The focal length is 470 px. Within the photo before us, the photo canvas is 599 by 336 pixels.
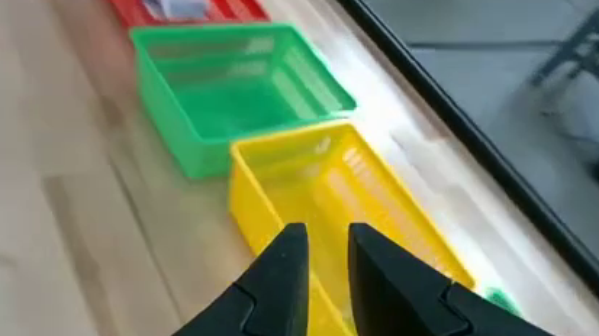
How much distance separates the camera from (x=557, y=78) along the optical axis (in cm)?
306.2

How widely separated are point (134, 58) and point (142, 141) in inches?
3.65

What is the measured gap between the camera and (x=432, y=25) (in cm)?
289.3

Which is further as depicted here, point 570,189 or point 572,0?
point 572,0

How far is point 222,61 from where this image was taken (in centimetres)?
39.6

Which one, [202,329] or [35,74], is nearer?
[202,329]

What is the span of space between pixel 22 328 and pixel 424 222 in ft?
0.81

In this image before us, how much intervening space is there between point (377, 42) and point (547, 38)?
3.52 m

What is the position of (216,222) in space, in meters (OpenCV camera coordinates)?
(-0.057, 0.037, 0.323)

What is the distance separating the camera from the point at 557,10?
3.98 meters

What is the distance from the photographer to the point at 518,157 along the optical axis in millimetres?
2294

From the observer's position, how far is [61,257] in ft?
0.87

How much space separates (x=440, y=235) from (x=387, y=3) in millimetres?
2777

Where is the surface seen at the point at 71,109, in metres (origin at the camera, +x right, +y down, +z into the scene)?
(-0.163, -0.042, 0.334)

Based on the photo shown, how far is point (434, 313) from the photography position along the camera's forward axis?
0.07m

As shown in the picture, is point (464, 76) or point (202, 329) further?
point (464, 76)

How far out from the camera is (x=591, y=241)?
6.786ft

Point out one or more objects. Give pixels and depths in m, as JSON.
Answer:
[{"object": "yellow bin", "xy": [332, 209], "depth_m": 0.371}]
